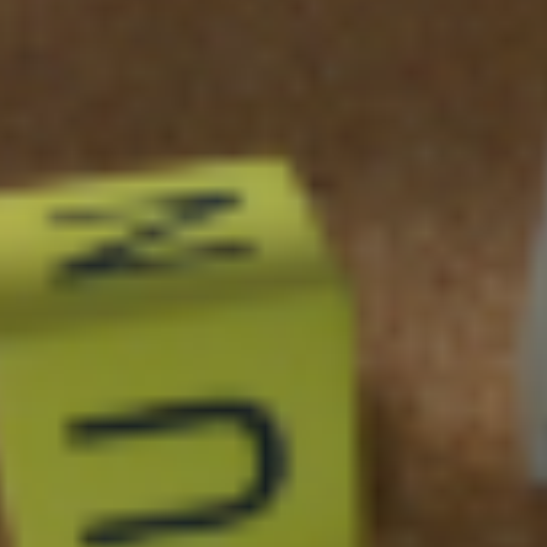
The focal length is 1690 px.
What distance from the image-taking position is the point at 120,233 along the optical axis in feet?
0.566

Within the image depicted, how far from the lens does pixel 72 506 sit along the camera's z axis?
0.163 m

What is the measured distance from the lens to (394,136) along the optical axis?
0.905 ft

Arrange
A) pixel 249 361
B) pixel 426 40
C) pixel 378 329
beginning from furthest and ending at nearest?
pixel 426 40
pixel 378 329
pixel 249 361

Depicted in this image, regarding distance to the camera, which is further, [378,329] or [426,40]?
[426,40]

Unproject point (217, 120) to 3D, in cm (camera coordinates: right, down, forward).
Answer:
(-0.9, -2.6, 28.7)

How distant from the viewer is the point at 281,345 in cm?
15.8

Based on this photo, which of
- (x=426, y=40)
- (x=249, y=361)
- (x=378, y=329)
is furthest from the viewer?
(x=426, y=40)

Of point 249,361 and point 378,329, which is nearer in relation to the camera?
point 249,361

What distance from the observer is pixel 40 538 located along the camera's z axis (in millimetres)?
164

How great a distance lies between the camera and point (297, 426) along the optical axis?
0.163 metres

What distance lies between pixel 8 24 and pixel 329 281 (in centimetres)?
19.7

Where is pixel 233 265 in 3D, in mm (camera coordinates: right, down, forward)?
(-4, -1, 164)

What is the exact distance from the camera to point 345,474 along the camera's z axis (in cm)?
16.6

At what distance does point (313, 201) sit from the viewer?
257 millimetres

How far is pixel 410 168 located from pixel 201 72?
60 mm

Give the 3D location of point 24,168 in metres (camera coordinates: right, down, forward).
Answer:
(-0.040, -0.017, 0.273)

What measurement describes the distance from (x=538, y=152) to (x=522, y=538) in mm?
101

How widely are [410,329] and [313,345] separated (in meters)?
0.061

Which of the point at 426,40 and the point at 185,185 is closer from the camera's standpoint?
the point at 185,185

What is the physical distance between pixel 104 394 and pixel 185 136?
12.8 centimetres

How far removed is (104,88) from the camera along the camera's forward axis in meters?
0.304
